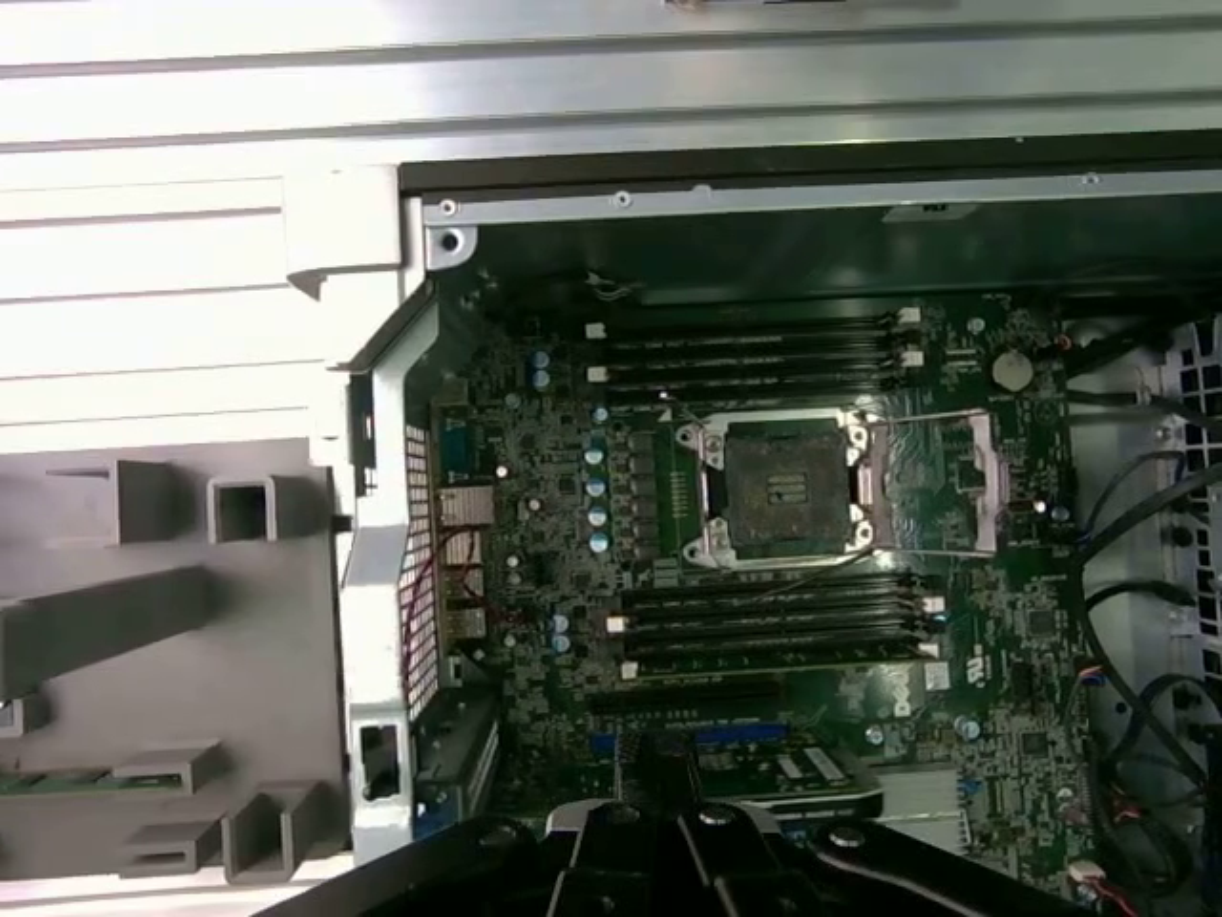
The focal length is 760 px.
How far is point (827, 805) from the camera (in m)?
0.290
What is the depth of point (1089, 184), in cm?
21.8
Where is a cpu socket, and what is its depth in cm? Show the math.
Location: (791, 478)
Edge pixels: (699, 493), (882, 482)
Size in pixels = √((882 − 699)² + (493 − 482)²) = 183 px
True size ≈ 8.7 cm
Distance from the camera = focal length × true size / size in pixels = 760 × 8.7 / 183 = 36.1 cm
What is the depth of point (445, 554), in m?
0.333
